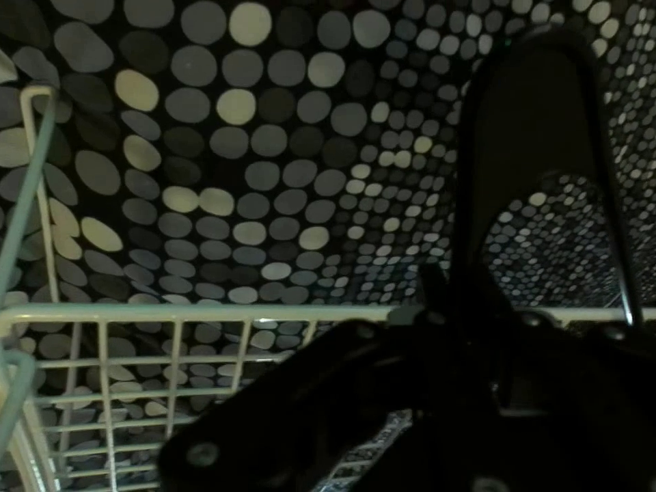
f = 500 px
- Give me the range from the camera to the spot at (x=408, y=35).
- 29.0 cm.
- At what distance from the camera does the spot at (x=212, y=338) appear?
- 44.5 cm.
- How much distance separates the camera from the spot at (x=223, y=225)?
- 34.2 cm.
